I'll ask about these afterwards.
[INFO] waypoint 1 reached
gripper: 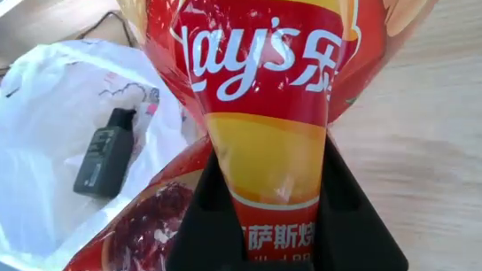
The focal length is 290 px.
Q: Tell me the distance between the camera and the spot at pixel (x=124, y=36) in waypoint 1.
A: 60.5 cm
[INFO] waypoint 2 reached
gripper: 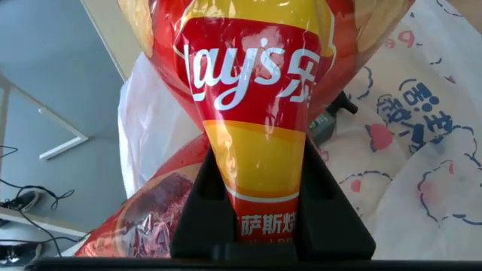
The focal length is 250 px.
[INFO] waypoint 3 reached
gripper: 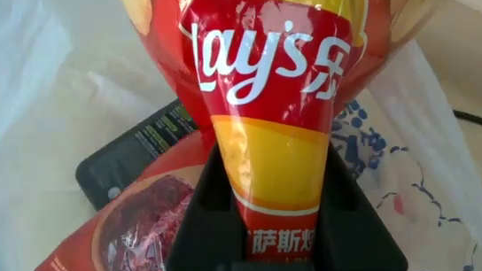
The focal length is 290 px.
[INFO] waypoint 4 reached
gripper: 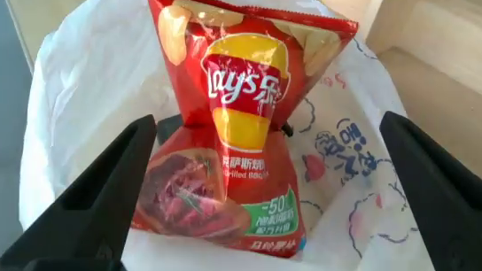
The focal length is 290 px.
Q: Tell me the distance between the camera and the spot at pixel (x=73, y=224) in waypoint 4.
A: 7.1 cm
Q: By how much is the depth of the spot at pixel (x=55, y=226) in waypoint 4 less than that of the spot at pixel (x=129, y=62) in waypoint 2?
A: 25.5 cm
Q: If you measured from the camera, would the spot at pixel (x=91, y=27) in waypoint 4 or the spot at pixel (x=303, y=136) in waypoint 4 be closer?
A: the spot at pixel (x=91, y=27) in waypoint 4
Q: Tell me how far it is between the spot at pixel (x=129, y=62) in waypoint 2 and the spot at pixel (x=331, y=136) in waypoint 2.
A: 26.9 cm
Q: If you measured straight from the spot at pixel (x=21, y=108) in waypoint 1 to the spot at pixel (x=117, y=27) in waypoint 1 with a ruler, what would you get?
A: 30.7 cm
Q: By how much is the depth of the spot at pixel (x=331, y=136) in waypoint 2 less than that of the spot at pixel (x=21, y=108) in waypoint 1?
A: 18.0 cm
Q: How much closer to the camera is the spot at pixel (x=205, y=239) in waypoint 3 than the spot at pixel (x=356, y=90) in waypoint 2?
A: 19.1 cm
